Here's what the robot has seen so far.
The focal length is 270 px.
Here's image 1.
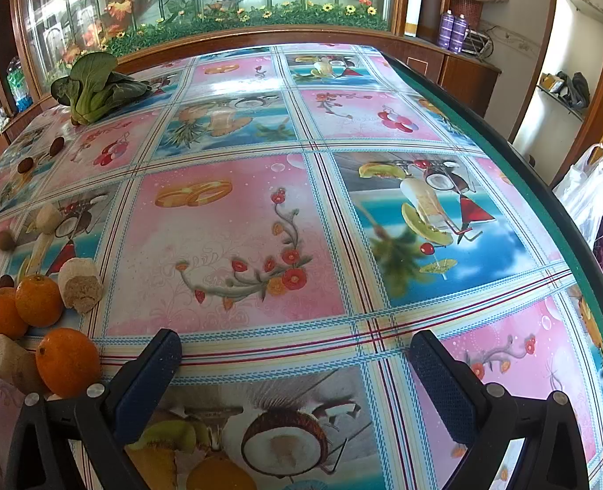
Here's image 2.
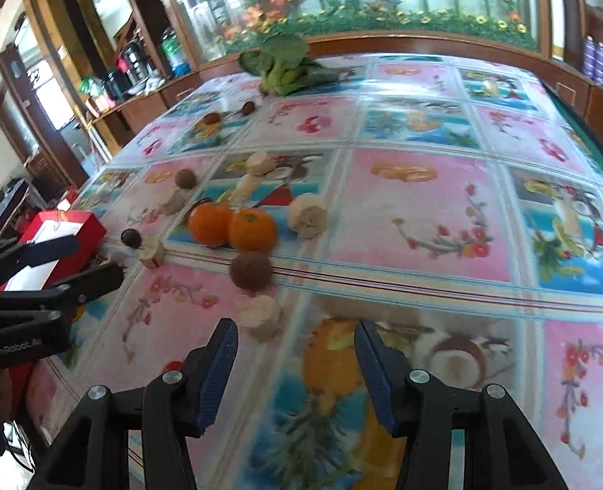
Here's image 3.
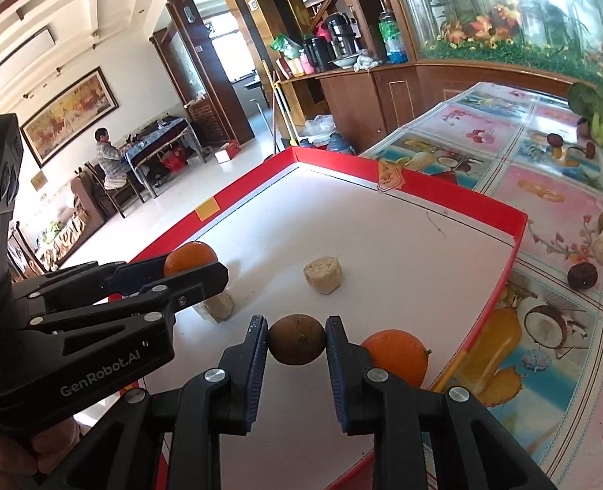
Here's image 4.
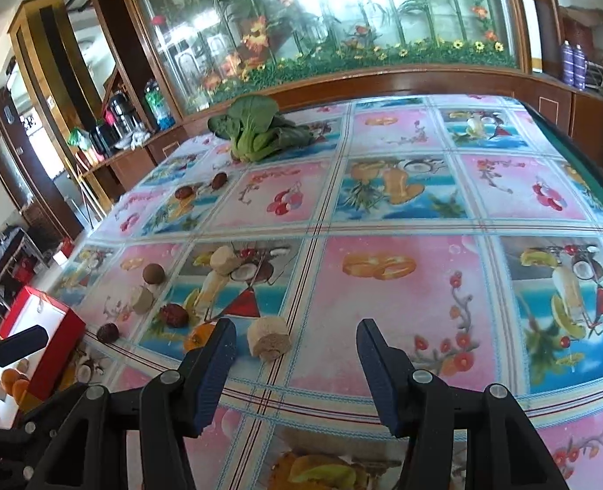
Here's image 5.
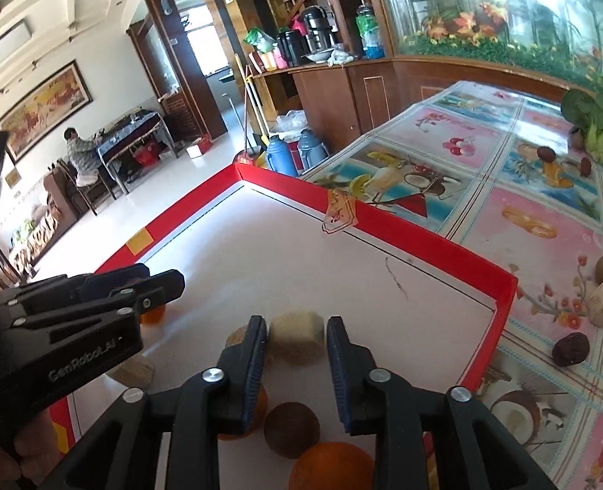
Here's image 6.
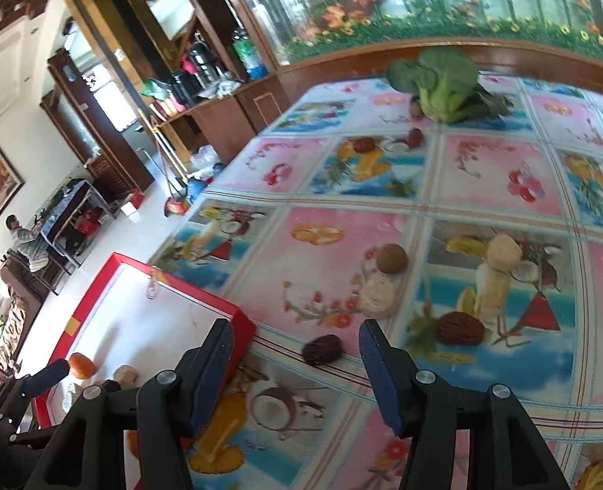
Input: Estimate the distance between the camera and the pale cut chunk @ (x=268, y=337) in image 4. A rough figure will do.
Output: 0.15 m
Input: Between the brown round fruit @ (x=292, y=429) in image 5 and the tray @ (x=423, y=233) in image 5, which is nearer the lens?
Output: the brown round fruit
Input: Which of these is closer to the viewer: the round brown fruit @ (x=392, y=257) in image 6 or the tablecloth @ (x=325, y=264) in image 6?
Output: the round brown fruit
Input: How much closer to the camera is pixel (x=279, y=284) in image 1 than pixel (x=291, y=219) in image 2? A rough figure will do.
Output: 0.05 m
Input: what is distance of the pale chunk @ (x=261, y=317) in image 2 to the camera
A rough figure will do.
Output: 0.14 m
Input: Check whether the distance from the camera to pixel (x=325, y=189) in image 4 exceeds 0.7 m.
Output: no
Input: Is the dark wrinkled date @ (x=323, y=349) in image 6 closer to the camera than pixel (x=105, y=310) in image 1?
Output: no
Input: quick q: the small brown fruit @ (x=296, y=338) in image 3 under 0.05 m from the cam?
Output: no
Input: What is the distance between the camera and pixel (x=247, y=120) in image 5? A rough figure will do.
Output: 2.06 m
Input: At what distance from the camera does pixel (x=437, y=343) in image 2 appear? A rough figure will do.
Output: 0.12 m
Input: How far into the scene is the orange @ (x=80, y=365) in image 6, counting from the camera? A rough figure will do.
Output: 0.19 m
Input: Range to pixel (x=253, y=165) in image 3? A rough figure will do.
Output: 2.65 m
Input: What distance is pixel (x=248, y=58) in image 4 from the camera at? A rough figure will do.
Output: 1.05 m
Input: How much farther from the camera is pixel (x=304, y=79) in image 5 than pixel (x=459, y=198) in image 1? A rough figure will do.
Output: 1.18 m
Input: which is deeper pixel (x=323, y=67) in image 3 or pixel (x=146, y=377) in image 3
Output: pixel (x=323, y=67) in image 3
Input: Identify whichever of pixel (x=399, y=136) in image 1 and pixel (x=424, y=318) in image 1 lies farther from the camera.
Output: pixel (x=399, y=136) in image 1
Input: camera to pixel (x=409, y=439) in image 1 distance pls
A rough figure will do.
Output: 0.08 m
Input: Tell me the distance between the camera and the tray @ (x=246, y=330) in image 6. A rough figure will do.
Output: 0.18 m
